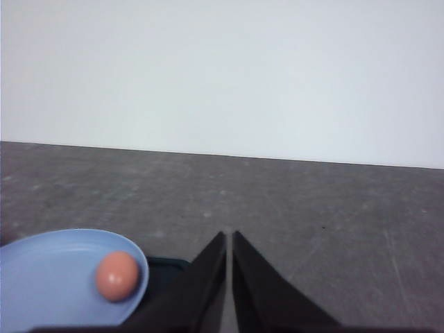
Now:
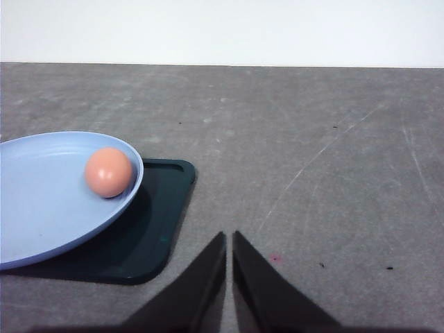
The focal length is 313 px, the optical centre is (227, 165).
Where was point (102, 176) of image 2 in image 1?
[112, 281]
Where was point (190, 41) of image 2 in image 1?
[195, 134]
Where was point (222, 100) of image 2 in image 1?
[222, 192]
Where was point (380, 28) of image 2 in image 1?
[363, 132]
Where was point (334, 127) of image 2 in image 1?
[323, 227]
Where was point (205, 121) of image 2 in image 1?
[205, 215]
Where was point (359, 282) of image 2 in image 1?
out of view
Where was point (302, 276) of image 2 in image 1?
out of view
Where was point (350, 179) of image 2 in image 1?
[337, 286]
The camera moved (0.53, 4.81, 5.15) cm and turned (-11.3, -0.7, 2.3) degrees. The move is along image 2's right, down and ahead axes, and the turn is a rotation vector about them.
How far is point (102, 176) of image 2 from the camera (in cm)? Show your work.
Same point in image 1: (112, 281)
Lens distortion: small
Without the rotation = (112, 281) rotated by (11.3, 0.7, -2.3) degrees = (125, 219)
Disparity in y = 219 - 176 = 43 px
Pixels from centre = 219 - 165 = 54 px
Depth = (focal length · move down - pixels from centre · move ahead) / disparity = (313 · 4.81 - 54 · 5.15) / 43 = (1505.53 - 278.1) / 43 = 1227.43 / 43 = 28.5 cm
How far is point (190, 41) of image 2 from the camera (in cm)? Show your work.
Same point in image 1: (195, 134)
Lens distortion: small
Without the rotation = (195, 134) rotated by (11.3, 0.7, -2.3) degrees = (195, 71)
Disparity in y = 71 - 41 = 30 px
Pixels from centre = 71 - 165 = -94 px
Depth = (focal length · move down - pixels from centre · move ahead) / disparity = (313 · 4.81 - (-94) · 5.15) / 30 = (1505.53 - (-484.1)) / 30 = 1989.63 / 30 = 66.3 cm
